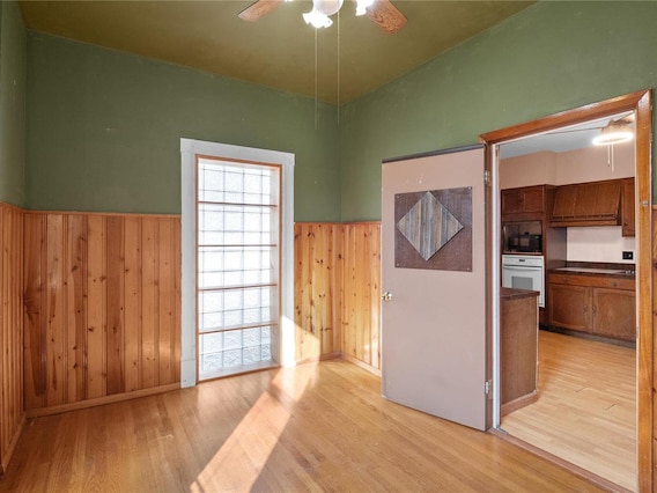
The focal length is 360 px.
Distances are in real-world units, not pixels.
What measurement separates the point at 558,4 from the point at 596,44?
40 centimetres

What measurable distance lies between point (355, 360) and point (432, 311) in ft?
4.86

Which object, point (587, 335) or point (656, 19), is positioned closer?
point (656, 19)

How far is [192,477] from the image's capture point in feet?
6.83

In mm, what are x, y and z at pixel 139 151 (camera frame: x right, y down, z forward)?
(-1663, -838, 3124)

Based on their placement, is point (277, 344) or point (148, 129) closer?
point (148, 129)

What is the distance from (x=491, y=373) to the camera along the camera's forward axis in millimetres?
2721

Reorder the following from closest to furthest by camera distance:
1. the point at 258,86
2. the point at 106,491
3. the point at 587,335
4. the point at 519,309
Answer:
the point at 106,491 → the point at 519,309 → the point at 258,86 → the point at 587,335

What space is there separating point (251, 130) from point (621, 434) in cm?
395

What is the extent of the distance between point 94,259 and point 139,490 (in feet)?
5.88

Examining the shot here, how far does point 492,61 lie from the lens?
2.77 metres

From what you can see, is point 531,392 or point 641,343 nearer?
point 641,343

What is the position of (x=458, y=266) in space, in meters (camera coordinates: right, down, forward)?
(0.97, 0.15, 2.76)

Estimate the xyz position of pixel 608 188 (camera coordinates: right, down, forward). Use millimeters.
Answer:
(4038, -843, 5401)

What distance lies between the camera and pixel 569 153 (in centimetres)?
584

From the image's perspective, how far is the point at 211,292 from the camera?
365cm

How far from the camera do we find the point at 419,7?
98.5 inches

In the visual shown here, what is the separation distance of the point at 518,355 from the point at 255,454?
88.0 inches

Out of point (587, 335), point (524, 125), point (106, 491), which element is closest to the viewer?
point (106, 491)

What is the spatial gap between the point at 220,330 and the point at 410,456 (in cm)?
217

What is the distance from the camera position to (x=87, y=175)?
9.56 ft

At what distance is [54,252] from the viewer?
9.09 ft

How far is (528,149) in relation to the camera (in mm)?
5751
